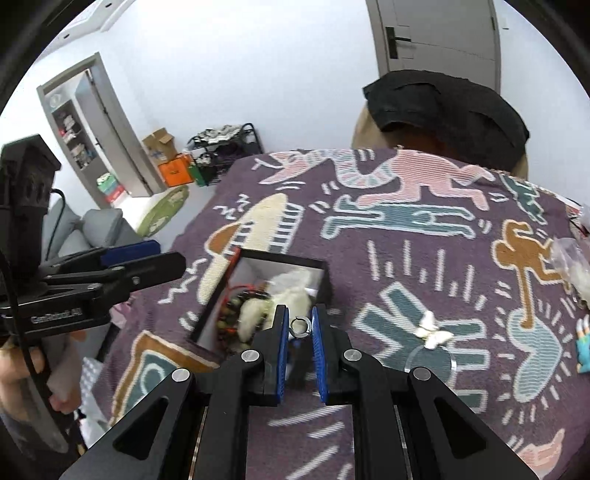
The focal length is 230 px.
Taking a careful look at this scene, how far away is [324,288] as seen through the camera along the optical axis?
0.208 metres

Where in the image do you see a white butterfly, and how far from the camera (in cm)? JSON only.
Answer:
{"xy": [433, 334], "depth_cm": 18.6}

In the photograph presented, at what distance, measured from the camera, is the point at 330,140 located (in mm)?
1591

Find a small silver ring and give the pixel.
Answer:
[299,326]

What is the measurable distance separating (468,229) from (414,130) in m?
0.343

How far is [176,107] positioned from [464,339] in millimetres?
2453

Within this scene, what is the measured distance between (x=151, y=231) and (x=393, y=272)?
2201 mm

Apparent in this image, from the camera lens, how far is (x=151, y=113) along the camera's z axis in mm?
1676

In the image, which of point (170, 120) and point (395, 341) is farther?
point (170, 120)

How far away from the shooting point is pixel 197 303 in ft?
0.913

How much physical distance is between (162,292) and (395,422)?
347 millimetres

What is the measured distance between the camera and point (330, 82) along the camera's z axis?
1.216 m

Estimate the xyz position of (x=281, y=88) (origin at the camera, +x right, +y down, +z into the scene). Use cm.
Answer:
(-12.8, -120.7, 133.8)

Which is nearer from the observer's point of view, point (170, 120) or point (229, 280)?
point (229, 280)

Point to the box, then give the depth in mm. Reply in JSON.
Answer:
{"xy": [280, 260], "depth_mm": 232}

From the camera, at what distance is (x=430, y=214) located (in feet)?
0.951

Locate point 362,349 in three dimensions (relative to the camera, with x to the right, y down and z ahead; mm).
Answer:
(62, 93, 202)

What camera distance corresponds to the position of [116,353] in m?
0.226

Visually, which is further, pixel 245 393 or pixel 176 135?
pixel 176 135

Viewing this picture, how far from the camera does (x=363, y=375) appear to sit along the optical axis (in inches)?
2.57
